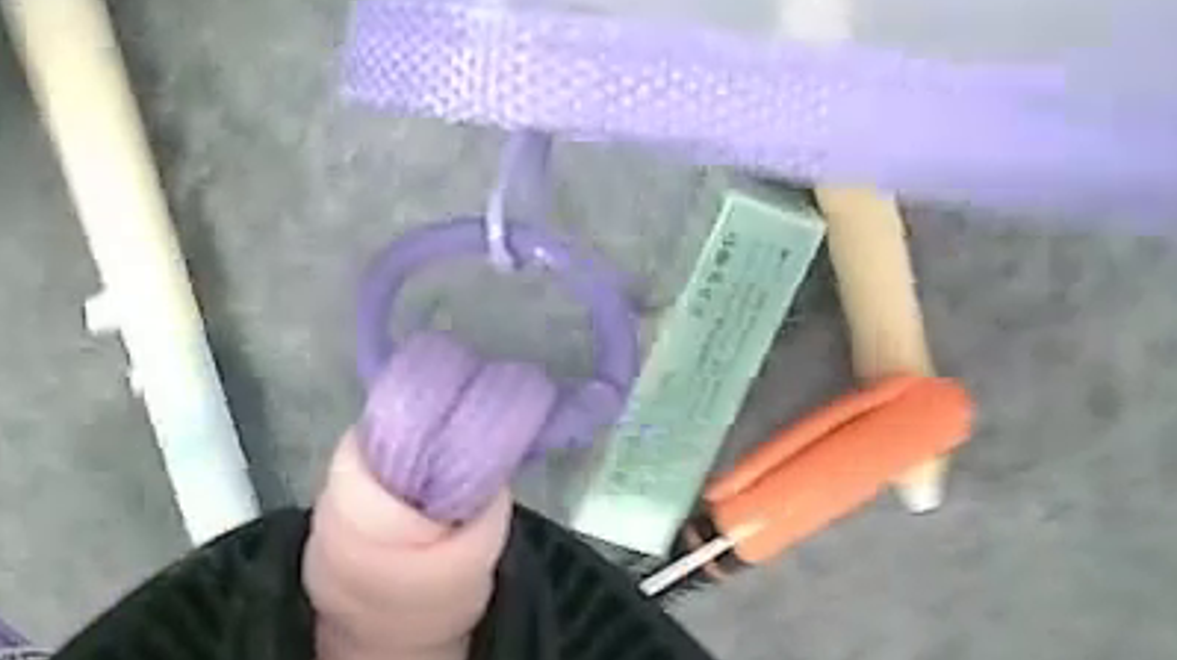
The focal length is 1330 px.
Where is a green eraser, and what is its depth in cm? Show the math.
Location: (718, 331)
Endpoints: (619, 542), (783, 193)
Size in the image = sqrt((783 - 619)**2 + (542 - 193)**2) = 386 px
Real size ~ 6.0 cm
Depth = focal length * real size / size in the image = 1330 * 6.0 / 386 = 20.7 cm
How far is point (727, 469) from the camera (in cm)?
22.4
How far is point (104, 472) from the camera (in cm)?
22.1
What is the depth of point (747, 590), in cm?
23.2
